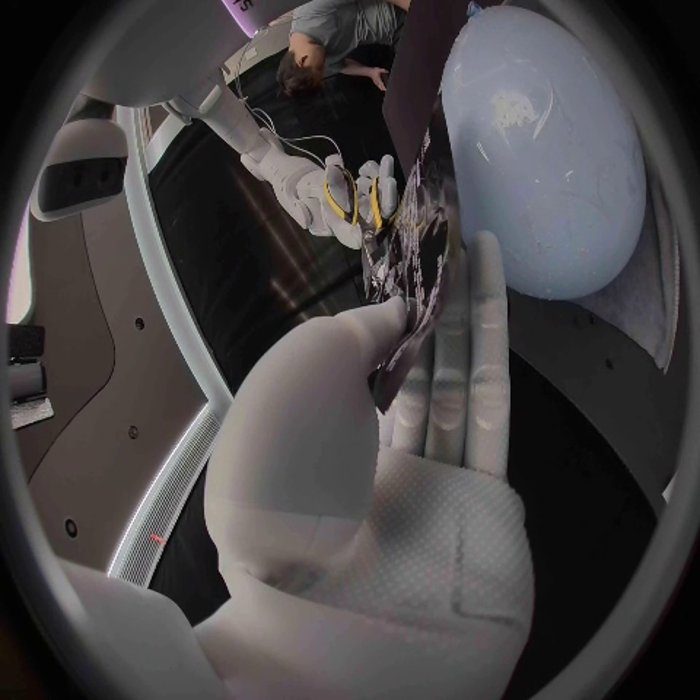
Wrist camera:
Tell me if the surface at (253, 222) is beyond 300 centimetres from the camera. Nope.
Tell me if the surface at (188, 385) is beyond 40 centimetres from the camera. Yep.
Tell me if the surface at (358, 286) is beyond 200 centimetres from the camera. Nope.
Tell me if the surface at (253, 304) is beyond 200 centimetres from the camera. Nope.
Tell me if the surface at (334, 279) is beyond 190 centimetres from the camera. Nope.
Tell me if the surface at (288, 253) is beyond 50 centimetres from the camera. Yep.
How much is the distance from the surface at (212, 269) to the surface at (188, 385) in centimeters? 67.1 centimetres.
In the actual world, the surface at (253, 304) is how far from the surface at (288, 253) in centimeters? 36.9 centimetres.
